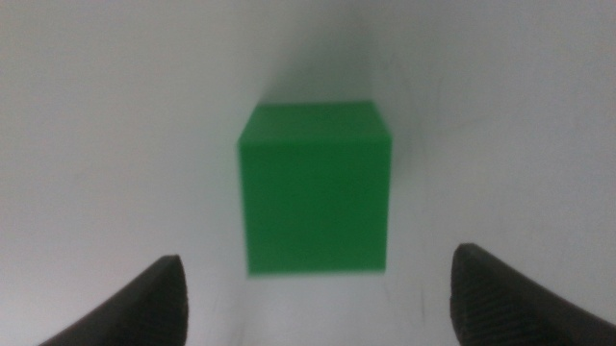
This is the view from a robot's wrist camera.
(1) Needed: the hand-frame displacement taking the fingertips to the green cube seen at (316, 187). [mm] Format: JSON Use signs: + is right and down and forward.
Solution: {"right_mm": -1, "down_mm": -18, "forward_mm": 26}
